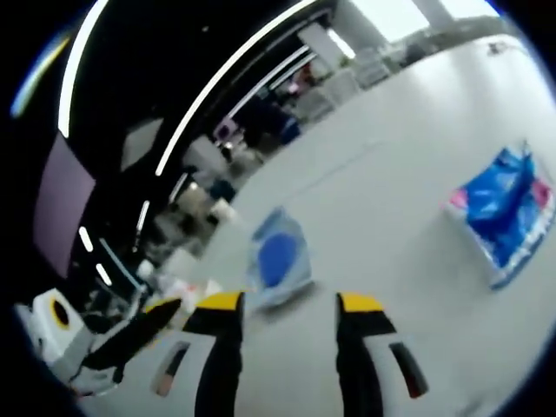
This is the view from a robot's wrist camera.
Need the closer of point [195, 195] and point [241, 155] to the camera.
point [241, 155]
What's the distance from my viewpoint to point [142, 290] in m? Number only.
0.46
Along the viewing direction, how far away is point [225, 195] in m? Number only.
3.41
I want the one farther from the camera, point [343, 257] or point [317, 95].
point [317, 95]
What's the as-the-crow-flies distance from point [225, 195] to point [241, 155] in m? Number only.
0.99
